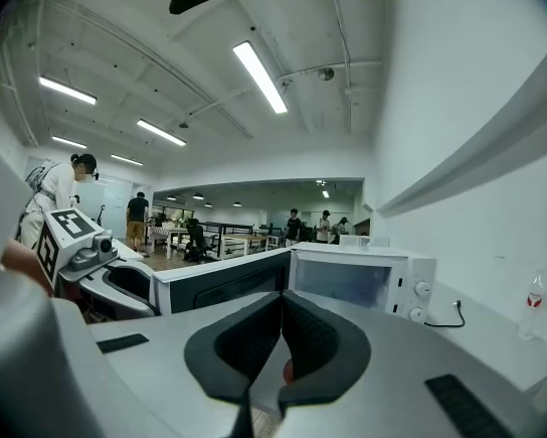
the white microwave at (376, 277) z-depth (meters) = 0.438
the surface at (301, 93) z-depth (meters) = 1.965
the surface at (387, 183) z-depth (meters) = 1.638
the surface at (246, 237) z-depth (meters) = 3.607
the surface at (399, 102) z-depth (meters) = 0.938
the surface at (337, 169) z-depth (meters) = 2.724
